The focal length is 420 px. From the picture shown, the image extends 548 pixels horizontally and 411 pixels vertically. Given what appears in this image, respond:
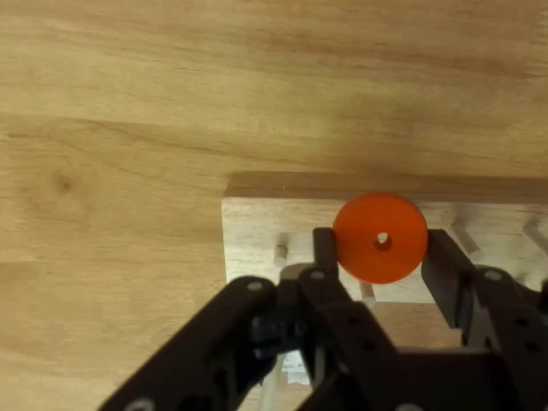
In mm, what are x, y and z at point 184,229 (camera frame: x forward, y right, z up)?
(212, -44, -12)

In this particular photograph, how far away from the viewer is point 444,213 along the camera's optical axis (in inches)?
7.28

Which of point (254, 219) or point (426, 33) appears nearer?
point (426, 33)

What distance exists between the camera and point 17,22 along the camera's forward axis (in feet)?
0.600

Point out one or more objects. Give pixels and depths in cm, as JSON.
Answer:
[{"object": "wood board", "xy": [255, 219], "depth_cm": 19.6}, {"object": "round disc", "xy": [378, 214], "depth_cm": 16.2}]

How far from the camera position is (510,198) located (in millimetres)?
184

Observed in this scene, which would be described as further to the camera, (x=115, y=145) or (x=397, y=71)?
(x=115, y=145)

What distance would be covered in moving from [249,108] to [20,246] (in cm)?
14.0

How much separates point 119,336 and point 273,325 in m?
0.157

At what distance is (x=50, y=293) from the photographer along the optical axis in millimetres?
233

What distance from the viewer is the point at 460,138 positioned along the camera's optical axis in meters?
0.182

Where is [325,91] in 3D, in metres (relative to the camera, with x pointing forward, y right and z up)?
(0.180, 0.023, 0.050)

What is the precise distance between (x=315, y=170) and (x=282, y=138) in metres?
0.021

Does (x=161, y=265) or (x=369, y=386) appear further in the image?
(x=161, y=265)

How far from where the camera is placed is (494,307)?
9.9 centimetres

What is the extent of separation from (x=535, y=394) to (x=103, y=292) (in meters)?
0.211

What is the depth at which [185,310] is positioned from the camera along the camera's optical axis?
0.757ft

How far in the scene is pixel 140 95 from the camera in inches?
7.44
